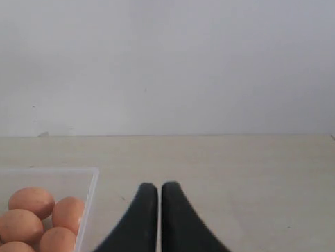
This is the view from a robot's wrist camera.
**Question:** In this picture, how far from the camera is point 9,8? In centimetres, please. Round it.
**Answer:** 58 cm.

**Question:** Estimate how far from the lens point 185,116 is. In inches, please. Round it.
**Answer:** 27 in.

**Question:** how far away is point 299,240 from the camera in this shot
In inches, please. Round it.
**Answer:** 17 in.

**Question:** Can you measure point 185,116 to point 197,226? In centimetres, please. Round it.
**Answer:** 60 cm.

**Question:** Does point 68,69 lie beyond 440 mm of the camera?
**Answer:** Yes.

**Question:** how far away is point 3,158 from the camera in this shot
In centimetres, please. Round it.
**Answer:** 60 cm.

